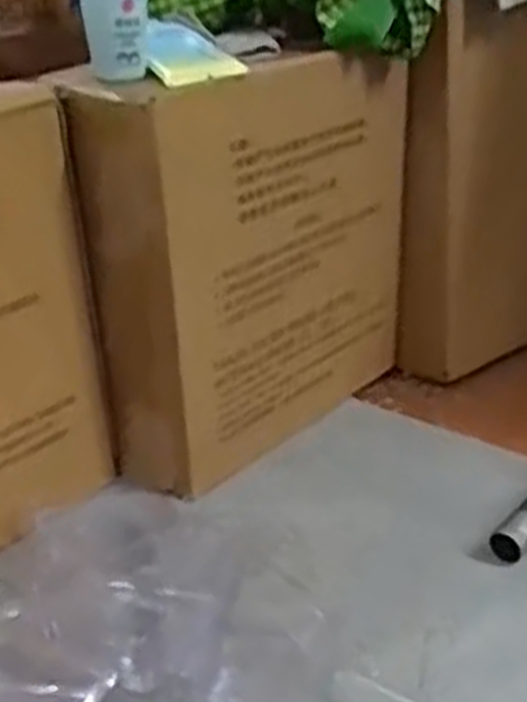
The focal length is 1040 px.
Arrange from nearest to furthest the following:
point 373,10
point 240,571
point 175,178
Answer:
point 240,571 → point 175,178 → point 373,10

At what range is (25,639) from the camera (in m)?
0.563

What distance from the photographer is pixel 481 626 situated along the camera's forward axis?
0.594 m

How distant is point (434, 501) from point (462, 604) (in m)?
0.120

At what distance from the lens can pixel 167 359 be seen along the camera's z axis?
2.327ft

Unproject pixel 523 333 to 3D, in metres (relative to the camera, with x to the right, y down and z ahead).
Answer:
(0.246, -0.015, 0.986)

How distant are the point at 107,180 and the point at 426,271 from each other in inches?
12.79

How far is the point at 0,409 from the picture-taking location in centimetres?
66.8

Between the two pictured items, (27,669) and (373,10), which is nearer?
(27,669)

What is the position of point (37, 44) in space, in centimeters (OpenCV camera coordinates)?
(-18.4, -24.7, 90.2)

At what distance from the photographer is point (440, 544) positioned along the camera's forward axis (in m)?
0.674

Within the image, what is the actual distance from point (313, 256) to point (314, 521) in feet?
0.712

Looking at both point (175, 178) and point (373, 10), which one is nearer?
point (175, 178)

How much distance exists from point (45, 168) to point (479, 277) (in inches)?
16.35

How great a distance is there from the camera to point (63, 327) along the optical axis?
0.689 meters

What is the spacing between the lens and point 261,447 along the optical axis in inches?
31.09

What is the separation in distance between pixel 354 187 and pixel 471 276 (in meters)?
0.152

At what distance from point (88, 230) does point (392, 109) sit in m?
0.272

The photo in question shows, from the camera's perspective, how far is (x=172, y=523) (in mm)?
648

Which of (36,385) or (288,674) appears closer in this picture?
(288,674)

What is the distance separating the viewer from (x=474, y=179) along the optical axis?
0.876 metres

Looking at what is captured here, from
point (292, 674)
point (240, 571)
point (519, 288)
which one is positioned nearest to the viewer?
point (292, 674)

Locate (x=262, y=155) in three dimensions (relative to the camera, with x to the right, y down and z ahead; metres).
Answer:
(0.000, -0.128, 0.716)
